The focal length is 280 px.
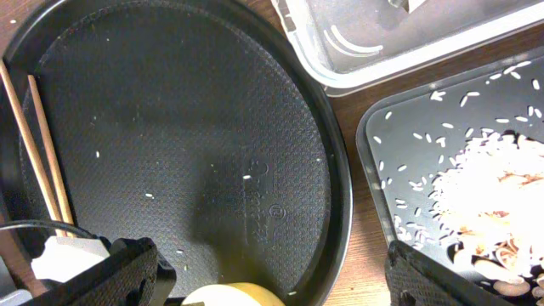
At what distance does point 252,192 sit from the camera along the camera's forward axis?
0.238 metres

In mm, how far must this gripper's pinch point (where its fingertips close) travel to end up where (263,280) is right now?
178

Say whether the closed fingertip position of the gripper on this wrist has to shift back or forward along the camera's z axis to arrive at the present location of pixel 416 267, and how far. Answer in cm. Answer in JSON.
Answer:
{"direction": "back", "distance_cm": 2.0}

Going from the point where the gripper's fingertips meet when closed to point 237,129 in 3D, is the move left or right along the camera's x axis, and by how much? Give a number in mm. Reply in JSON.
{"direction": "left", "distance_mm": 27}

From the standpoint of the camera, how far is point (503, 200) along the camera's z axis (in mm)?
192

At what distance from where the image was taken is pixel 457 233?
0.206 m

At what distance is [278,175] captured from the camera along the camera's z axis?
0.230 m

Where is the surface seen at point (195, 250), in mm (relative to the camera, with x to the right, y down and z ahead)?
(-71, 94, 265)

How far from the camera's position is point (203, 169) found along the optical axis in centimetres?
24.6

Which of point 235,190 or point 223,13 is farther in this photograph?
point 235,190

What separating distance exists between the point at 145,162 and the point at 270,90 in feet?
0.452

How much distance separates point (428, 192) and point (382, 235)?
4.9 cm

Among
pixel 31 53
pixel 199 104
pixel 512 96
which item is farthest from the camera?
pixel 31 53

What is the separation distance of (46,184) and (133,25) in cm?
19.1

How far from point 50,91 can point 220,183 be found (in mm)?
196

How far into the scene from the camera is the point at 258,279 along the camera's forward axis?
25.4 cm

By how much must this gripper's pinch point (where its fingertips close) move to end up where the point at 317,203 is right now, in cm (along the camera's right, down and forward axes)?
(3.9, 0.7, 13.1)

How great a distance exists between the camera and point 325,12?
0.195 meters

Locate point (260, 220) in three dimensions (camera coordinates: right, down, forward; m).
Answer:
(-0.008, 0.060, 0.242)

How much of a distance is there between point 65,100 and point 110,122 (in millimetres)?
56

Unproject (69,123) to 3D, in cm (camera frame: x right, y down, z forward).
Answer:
(-19.9, -2.9, 27.2)

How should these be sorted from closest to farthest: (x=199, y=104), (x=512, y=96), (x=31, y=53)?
(x=512, y=96)
(x=199, y=104)
(x=31, y=53)

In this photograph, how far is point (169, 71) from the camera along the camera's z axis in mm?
235

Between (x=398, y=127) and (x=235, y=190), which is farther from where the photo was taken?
(x=235, y=190)

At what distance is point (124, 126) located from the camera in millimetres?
257

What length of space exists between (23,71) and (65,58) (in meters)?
0.047

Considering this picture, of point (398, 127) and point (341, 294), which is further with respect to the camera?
point (341, 294)
